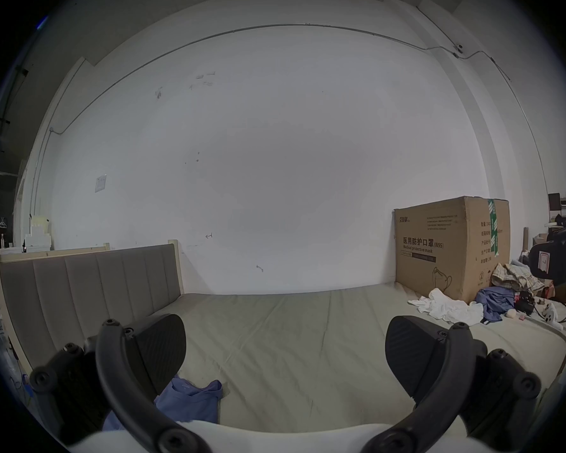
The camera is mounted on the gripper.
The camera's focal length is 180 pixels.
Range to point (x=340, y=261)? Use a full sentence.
The depth of point (x=340, y=261) is 109.8 cm.
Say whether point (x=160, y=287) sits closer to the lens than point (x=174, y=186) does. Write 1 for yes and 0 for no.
1
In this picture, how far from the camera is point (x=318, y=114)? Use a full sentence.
The range from the camera to point (x=318, y=114) is 112.1 cm.
